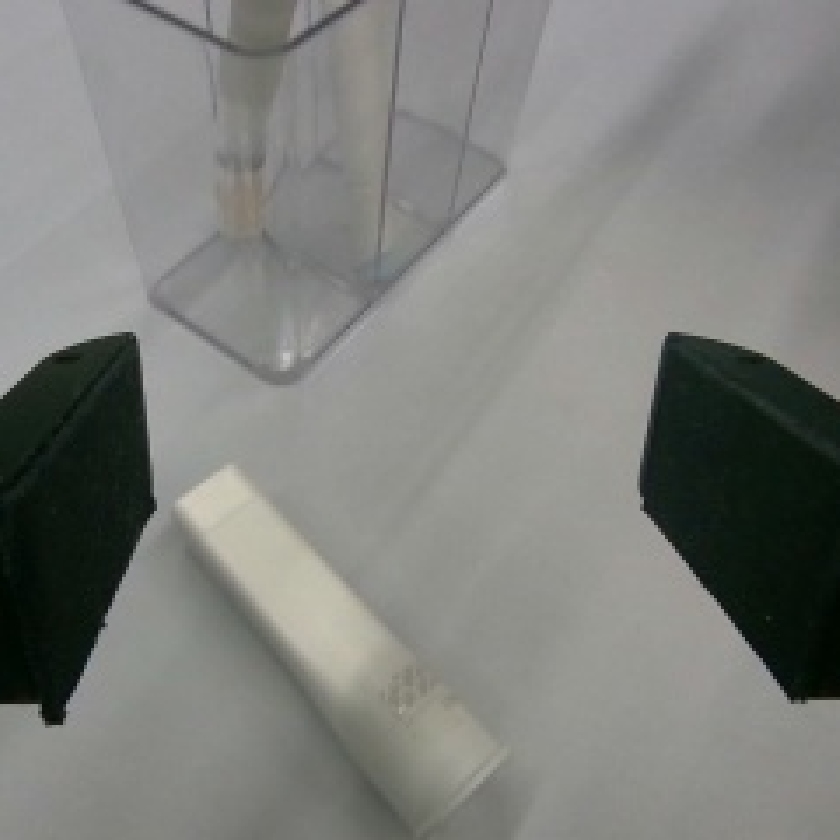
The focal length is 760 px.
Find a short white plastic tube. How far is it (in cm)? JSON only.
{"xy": [337, 673], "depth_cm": 15.7}
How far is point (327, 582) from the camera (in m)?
0.167
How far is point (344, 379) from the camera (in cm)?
22.3
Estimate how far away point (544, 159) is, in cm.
27.7
